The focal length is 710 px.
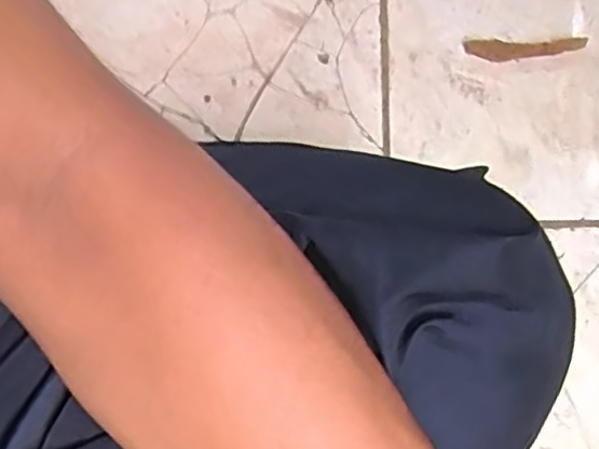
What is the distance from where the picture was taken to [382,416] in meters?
0.238

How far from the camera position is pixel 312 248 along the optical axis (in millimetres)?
255

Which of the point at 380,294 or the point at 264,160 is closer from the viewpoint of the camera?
the point at 380,294

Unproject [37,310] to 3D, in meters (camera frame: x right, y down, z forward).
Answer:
(-0.080, 0.027, 0.234)

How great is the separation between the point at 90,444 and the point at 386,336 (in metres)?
0.127

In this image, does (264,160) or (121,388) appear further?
(264,160)

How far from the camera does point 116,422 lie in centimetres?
24.2

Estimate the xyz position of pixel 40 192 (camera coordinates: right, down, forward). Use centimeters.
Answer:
(-7.4, -0.9, 21.6)

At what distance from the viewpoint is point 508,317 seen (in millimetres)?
257

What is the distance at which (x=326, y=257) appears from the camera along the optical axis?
254 mm

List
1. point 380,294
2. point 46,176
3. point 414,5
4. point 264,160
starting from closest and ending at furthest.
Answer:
1. point 46,176
2. point 380,294
3. point 264,160
4. point 414,5

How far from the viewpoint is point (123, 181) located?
21.9 cm

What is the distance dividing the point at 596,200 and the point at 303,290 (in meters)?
0.340

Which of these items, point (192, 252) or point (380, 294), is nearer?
point (192, 252)

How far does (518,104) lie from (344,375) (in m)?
0.343

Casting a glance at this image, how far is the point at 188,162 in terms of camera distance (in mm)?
241

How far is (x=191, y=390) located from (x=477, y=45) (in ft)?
1.345

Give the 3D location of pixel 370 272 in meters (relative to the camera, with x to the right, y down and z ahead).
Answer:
(0.025, 0.017, 0.249)

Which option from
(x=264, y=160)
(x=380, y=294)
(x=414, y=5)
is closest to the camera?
(x=380, y=294)

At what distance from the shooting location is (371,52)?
58.5cm

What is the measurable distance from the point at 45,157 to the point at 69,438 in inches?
5.35

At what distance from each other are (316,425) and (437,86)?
0.360 m

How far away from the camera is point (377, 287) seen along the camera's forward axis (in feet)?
0.816
